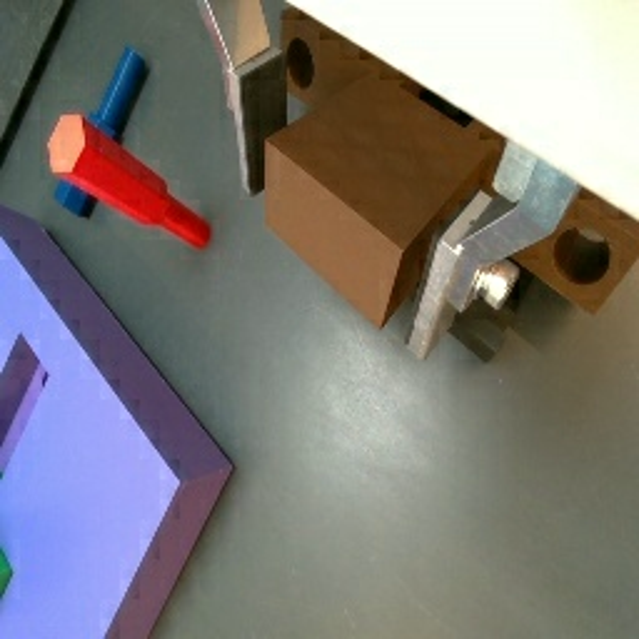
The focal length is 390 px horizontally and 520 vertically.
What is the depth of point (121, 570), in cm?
19.1
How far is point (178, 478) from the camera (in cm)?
18.8
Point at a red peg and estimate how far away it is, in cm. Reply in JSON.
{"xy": [81, 153], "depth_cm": 16.6}
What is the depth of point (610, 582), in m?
0.17
